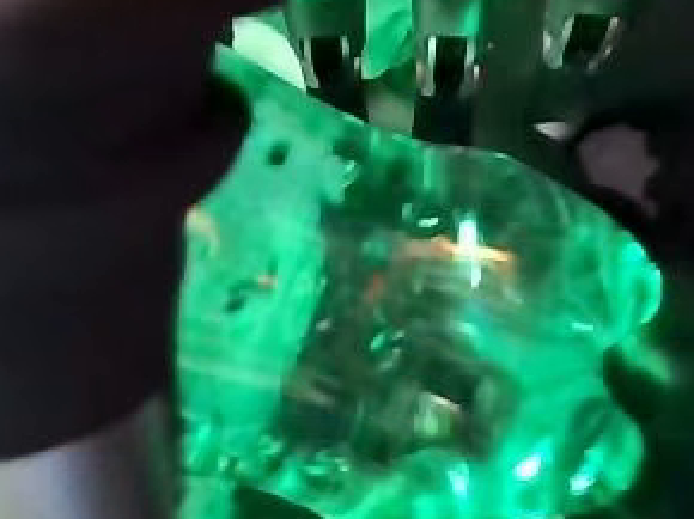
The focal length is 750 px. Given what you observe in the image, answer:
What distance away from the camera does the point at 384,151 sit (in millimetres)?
114

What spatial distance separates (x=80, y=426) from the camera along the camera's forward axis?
68 millimetres

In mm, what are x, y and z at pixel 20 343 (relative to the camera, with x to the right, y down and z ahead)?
(-27, 7, 61)

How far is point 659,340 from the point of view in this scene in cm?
13.2

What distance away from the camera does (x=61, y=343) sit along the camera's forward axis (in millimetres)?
63

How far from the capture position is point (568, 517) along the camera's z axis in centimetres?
13.3

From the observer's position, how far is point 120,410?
7.0 centimetres

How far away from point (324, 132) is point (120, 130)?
60mm

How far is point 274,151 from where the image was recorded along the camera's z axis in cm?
11.0

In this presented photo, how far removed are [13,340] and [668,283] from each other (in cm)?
11.0

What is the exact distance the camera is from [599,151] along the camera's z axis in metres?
0.158

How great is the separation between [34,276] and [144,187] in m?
0.011

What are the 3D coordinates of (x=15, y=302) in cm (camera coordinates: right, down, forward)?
(-2.6, 0.3, 5.9)

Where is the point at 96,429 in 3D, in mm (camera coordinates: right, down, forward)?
(-23, 16, 69)

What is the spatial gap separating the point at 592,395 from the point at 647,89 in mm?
68

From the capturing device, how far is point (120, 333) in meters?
0.066
